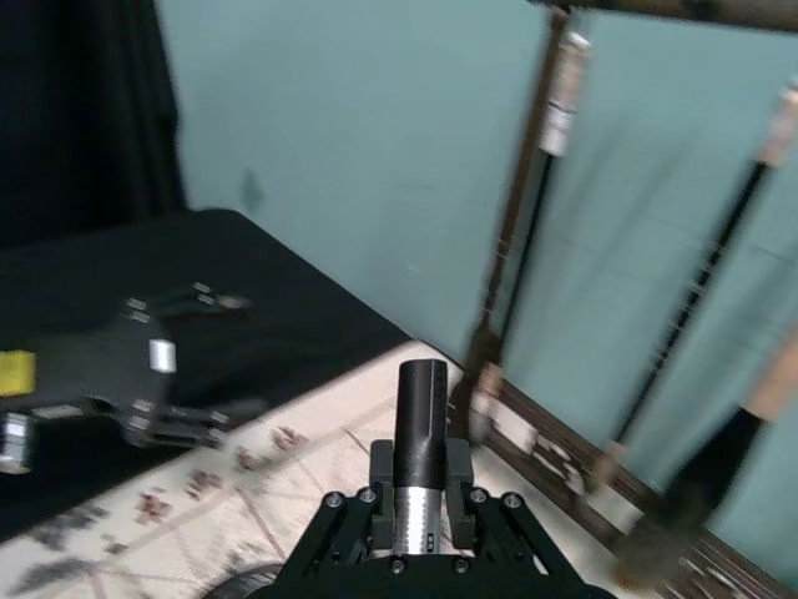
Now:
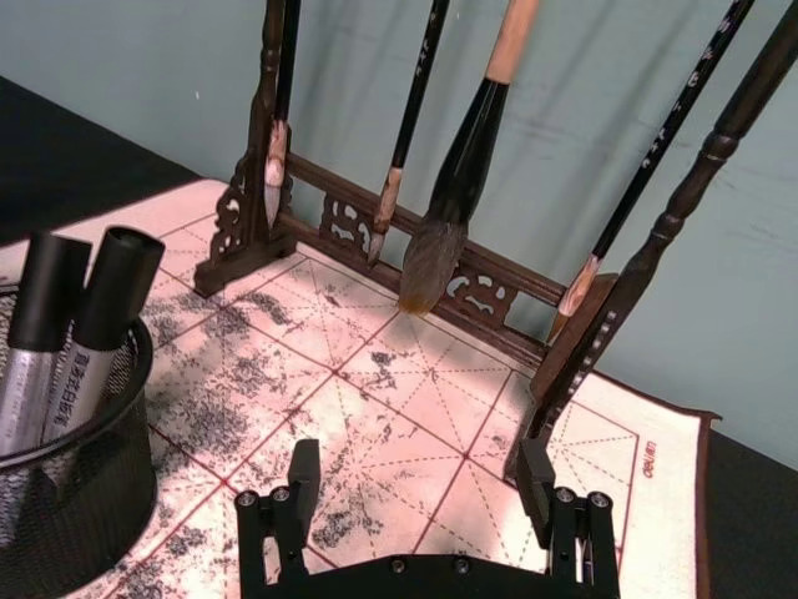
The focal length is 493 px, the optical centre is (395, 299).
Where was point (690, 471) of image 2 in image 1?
out of view
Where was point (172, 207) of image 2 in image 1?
[383, 379]
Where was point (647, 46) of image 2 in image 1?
out of view
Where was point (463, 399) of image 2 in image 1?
out of view
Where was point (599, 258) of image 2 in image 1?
out of view
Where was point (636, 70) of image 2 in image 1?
out of view
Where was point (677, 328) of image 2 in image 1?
out of view
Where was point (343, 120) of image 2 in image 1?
[553, 317]
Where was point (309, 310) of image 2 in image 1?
hidden
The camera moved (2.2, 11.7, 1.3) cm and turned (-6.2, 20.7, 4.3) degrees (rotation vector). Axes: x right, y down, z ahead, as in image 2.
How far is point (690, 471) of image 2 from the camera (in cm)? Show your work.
In image 1: out of view, so can't triangulate
Depth by eye ≈ 33.3 cm
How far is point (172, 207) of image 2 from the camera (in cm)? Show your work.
In image 1: (383, 379)
Lens distortion: small
Without the rotation = (383, 379) rotated by (6.2, -20.7, -4.3) degrees = (201, 336)
Shift in y = 336 − 207 = 129 px
Pixels from centre = 336 − 299 = 37 px
Depth = (focal length × move down − pixels from centre × move ahead) ÷ shift = (493 × 11.7 − 37 × 1.3) ÷ 129 = (5768.1 − 48.1) ÷ 129 = 5720 ÷ 129 = 44.3 cm
